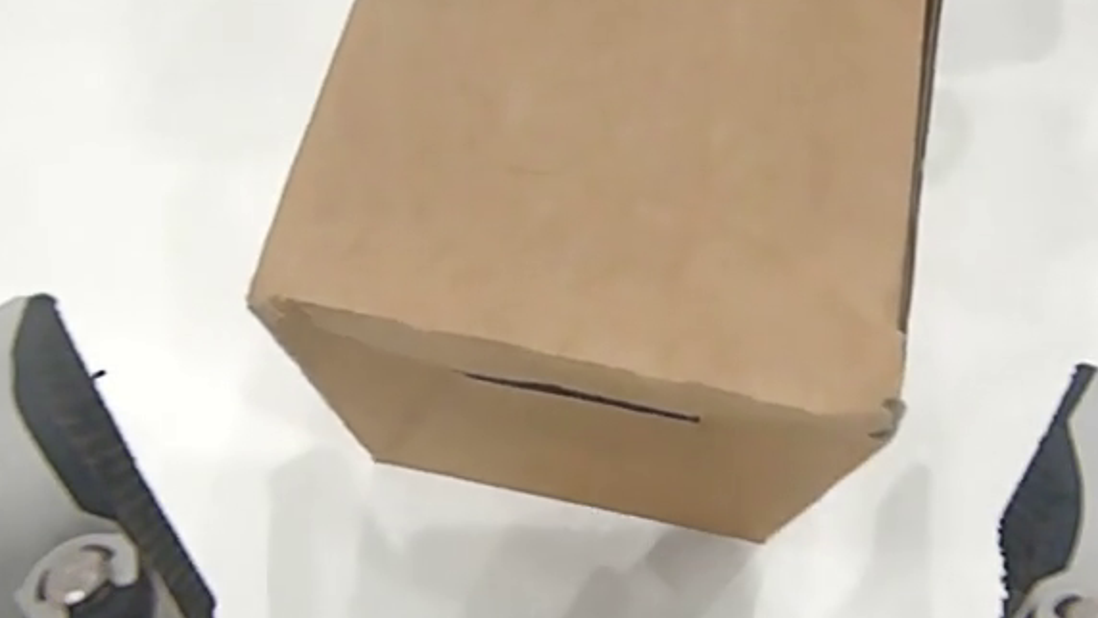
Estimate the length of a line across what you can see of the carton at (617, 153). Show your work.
Real span ~ 8.1 cm
Endpoints: (315, 103), (919, 204)
Span in the image = sqrt((919 - 315)**2 + (204 - 103)**2) = 612 px
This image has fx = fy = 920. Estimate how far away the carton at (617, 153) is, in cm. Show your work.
Distance = focal length * real span / span in the image = 920 * 8.1 / 612 = 12.2 cm
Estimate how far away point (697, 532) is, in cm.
18.2
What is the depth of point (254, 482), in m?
0.182
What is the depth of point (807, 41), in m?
0.128
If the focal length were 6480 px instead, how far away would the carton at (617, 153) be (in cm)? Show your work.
Distance = focal length * real span / span in the image = 6480 * 8.1 / 612 = 85.8 cm
